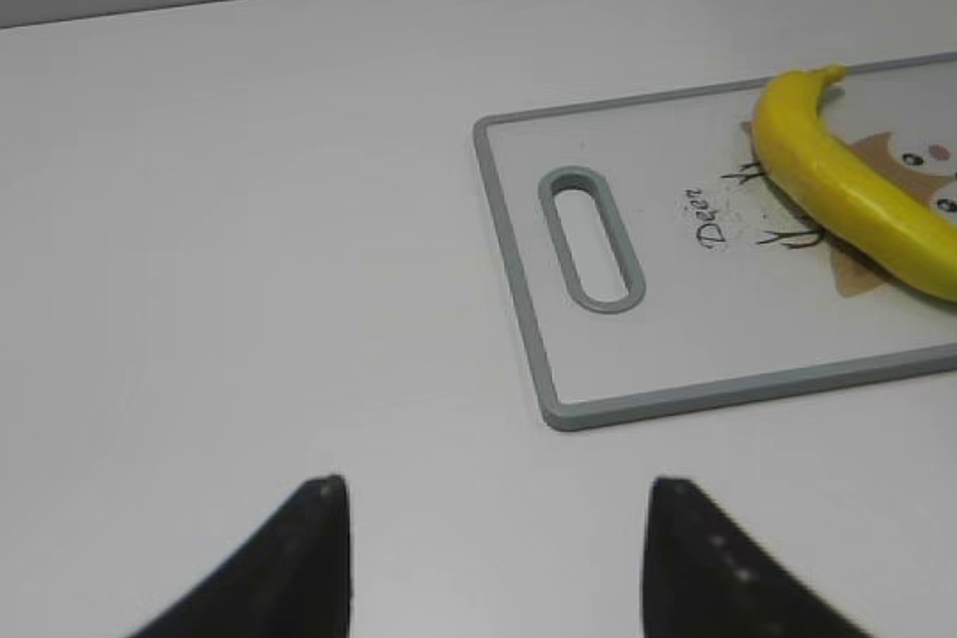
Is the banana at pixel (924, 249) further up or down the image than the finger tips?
up

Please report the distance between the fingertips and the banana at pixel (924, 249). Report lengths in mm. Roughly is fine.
359

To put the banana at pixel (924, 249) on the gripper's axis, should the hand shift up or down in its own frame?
down

